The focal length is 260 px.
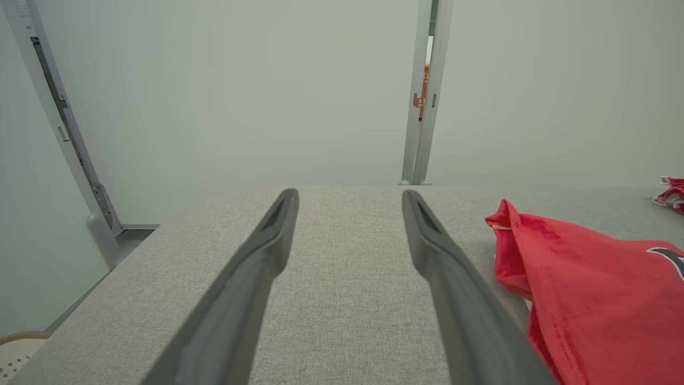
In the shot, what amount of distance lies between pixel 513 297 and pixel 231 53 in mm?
762

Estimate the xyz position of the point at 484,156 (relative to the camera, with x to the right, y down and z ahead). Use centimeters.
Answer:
(44.0, -8.1, 78.8)

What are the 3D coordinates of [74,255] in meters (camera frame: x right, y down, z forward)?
(-0.636, 0.174, 0.587)

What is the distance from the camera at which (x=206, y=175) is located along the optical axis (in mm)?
815

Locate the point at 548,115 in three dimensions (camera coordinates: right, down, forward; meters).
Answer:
(0.598, -0.197, 0.730)

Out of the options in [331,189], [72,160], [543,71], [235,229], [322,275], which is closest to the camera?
[322,275]

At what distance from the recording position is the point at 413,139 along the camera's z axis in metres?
0.768

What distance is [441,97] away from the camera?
712 millimetres

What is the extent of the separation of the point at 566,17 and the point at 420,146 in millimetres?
479

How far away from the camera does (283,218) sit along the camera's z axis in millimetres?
88

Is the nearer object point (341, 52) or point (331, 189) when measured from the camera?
point (331, 189)

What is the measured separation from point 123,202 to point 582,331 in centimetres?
114.5

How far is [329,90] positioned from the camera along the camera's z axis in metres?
0.705

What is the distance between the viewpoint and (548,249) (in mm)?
242

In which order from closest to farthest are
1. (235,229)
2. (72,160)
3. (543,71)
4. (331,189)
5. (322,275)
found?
1. (322,275)
2. (235,229)
3. (331,189)
4. (72,160)
5. (543,71)

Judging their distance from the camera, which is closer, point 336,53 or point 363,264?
point 363,264

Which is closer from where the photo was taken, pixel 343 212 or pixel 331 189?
pixel 343 212

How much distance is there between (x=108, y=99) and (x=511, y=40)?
3.637 feet

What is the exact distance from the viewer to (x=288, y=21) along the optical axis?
632mm

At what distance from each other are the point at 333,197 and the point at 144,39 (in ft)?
2.163

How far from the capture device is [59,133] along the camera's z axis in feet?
1.789

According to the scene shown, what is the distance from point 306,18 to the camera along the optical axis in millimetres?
631

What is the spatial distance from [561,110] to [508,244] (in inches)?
27.90
